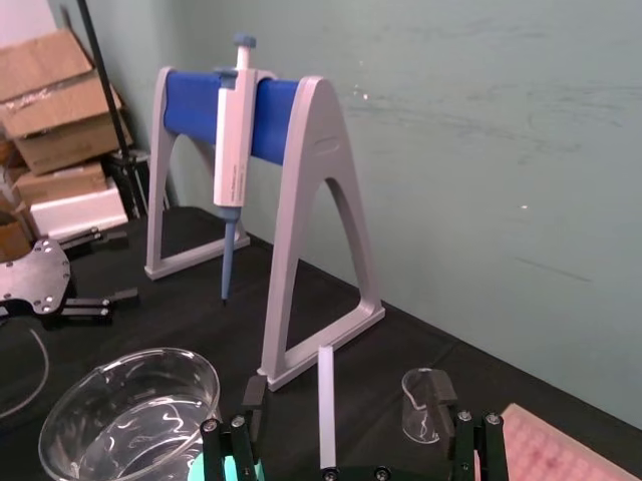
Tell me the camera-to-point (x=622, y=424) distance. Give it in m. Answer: 0.333m
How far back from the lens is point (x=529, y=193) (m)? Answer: 0.581m
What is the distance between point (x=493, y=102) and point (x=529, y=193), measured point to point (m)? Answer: 0.144m
